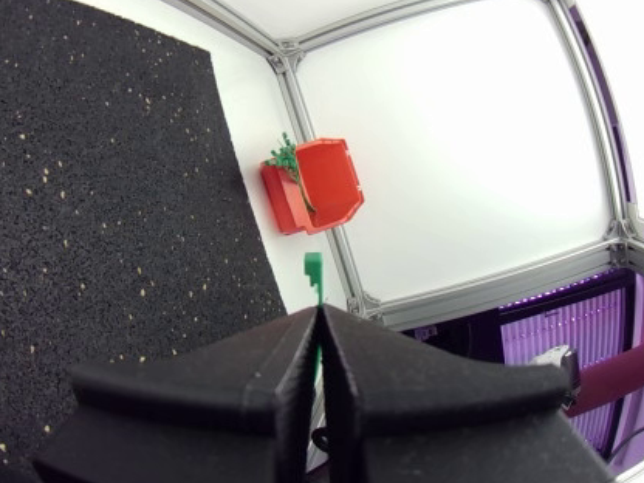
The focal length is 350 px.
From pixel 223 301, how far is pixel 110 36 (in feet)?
1.075

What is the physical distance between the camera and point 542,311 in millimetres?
2280

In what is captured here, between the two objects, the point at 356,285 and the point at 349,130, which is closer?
the point at 349,130

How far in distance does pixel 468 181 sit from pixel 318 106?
41.8cm

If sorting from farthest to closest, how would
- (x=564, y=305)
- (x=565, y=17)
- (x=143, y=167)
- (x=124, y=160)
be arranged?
1. (x=564, y=305)
2. (x=565, y=17)
3. (x=143, y=167)
4. (x=124, y=160)

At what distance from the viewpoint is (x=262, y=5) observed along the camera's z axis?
1.914 feet

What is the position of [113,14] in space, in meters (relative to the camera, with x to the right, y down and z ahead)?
(-0.235, -0.250, 0.281)

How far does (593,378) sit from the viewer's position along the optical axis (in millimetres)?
1735

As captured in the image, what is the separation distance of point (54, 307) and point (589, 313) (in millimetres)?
3168

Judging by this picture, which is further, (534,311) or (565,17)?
(534,311)

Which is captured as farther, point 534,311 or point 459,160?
point 534,311

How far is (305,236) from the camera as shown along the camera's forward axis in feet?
2.386

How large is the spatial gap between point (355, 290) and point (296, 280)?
30.1cm

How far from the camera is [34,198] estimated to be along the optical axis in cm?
19.0

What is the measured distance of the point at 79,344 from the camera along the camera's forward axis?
204 millimetres

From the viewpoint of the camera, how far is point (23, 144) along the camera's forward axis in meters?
0.182

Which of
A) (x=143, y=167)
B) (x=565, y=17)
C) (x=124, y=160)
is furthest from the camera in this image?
(x=565, y=17)

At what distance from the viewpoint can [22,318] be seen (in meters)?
0.164

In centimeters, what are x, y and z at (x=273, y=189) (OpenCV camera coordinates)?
(-8.2, -8.7, 58.2)

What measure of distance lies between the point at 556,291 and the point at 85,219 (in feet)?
9.821

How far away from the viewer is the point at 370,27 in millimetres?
742

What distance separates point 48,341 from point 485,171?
860 millimetres

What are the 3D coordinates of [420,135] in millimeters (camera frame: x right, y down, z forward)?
(237, -252, 793)
